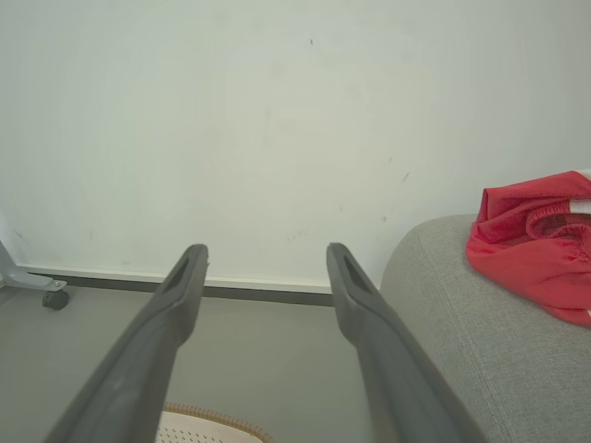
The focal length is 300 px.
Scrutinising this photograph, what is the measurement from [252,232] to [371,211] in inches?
10.72

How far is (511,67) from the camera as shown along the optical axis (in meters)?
0.508

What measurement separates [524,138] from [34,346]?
115.7cm

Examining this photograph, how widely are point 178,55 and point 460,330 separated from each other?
632 millimetres

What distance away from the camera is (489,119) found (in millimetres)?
546

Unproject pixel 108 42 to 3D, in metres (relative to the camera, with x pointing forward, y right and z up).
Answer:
(0.570, -0.364, 0.350)

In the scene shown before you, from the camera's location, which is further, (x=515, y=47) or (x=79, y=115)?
(x=79, y=115)

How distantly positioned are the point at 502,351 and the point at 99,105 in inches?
31.26

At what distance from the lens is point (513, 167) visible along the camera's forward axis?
22.53 inches

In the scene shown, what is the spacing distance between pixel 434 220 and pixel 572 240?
21.0 centimetres

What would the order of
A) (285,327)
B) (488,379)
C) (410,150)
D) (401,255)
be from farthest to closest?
(285,327) → (410,150) → (401,255) → (488,379)

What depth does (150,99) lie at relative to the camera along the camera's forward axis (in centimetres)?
60.7

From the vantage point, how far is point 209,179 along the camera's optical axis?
66.4cm

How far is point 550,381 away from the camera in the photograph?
222 mm

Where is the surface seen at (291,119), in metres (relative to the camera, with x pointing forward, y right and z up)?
(0.589, -0.009, 0.194)

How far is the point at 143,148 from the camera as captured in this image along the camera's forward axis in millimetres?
653

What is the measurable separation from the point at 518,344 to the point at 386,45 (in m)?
0.479

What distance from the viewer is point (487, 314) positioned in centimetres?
29.6

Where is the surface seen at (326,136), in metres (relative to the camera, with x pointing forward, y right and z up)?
(0.594, 0.058, 0.163)

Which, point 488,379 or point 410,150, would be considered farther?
point 410,150

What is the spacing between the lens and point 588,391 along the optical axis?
20.7 cm

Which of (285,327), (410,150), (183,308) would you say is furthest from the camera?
(285,327)

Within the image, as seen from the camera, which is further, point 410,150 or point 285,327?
point 285,327
